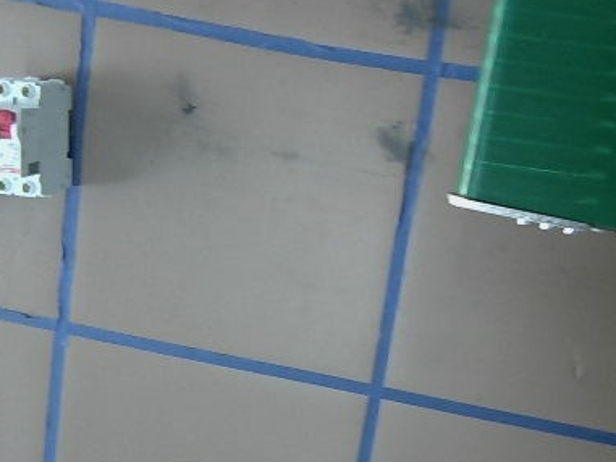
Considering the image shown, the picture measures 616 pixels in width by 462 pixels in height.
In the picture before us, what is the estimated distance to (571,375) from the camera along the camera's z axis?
0.520 metres

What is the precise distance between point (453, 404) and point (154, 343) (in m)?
0.226

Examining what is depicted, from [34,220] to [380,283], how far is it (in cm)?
25.9

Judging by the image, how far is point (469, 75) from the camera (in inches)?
19.35

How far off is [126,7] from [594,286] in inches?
14.84

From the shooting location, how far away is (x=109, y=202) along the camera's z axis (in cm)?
55.7

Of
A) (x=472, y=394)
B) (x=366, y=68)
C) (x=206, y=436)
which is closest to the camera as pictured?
(x=366, y=68)

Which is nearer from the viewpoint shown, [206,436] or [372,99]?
[372,99]

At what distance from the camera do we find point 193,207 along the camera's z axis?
1.793 ft

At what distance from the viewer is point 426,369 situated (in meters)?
0.539

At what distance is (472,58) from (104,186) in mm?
277

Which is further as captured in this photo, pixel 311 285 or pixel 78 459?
pixel 78 459

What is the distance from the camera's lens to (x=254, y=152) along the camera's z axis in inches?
20.86

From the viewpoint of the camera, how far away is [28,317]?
588mm

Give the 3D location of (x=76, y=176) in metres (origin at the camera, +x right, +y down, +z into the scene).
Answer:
(-0.166, -0.040, 0.557)

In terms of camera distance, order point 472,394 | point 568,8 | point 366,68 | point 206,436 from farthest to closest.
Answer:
point 206,436, point 472,394, point 366,68, point 568,8

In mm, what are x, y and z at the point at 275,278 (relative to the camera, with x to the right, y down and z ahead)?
(-23, 34, 546)

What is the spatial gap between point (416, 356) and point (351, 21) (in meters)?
0.240

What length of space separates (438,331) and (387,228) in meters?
0.084

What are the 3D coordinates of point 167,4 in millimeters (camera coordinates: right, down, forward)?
(-96, -156, 520)

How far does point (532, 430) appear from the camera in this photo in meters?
0.534

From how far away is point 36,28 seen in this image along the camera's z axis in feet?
1.772

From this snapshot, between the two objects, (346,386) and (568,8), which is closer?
(568,8)
